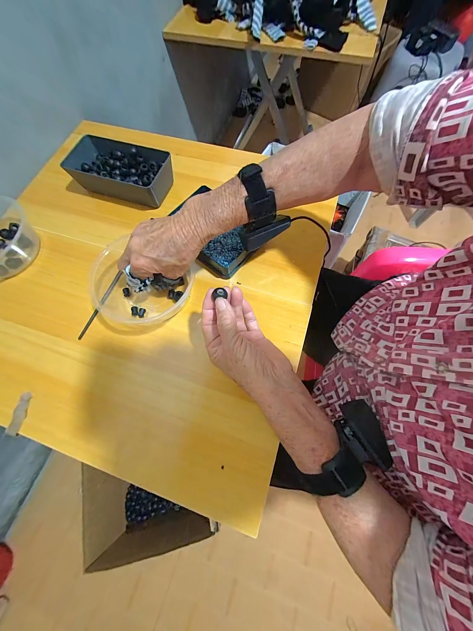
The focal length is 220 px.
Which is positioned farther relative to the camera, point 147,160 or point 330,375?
point 147,160

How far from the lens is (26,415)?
30.6cm

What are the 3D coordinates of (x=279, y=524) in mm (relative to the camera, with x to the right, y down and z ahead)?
(125, 601, 648)

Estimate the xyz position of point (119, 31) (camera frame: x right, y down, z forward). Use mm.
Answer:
(-300, -728, 577)

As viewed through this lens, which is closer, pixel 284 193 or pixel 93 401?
pixel 284 193

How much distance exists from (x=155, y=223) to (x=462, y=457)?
1.219 ft

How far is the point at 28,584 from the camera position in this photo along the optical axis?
66.2 cm

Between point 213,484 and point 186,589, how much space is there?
2.273 ft

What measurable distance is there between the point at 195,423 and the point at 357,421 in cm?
19.2

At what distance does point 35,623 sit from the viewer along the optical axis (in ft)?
2.10

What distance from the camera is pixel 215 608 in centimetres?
61.6

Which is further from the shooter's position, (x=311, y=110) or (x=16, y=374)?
(x=311, y=110)

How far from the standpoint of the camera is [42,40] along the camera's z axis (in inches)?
17.47

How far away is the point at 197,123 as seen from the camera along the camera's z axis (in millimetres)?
1334

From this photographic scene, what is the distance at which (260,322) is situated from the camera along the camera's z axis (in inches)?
13.34

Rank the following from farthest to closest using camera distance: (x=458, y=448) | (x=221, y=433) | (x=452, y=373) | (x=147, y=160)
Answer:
(x=147, y=160), (x=221, y=433), (x=452, y=373), (x=458, y=448)

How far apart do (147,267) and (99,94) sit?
650 mm

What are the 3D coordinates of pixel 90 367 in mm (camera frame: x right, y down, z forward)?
(-212, 76, 327)

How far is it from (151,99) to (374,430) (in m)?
1.05

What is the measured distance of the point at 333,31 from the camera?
61.3 cm

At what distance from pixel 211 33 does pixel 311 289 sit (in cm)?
83.4

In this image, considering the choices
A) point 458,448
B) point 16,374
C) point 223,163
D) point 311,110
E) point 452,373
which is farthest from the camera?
point 311,110

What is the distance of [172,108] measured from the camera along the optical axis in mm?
798
